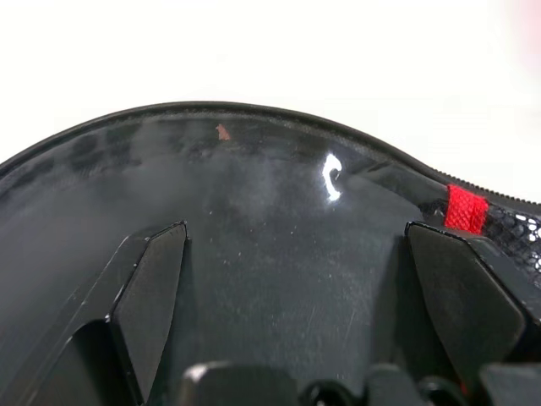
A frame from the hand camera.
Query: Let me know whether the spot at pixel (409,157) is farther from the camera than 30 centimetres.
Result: no
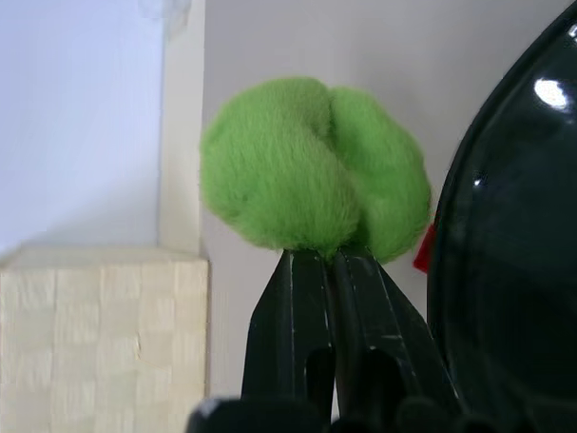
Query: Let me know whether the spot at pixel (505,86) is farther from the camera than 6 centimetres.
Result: yes
